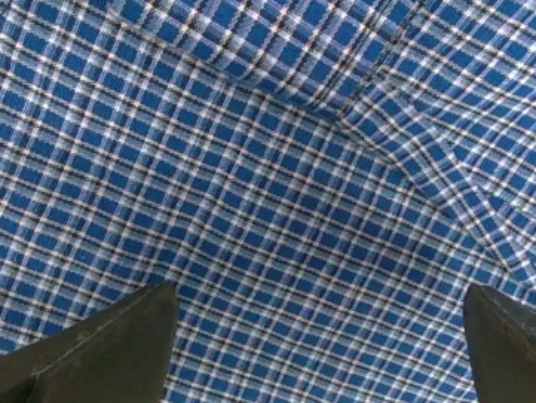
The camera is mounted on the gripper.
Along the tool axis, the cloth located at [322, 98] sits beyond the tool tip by 3.5cm.
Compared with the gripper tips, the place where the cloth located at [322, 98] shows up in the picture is higher.
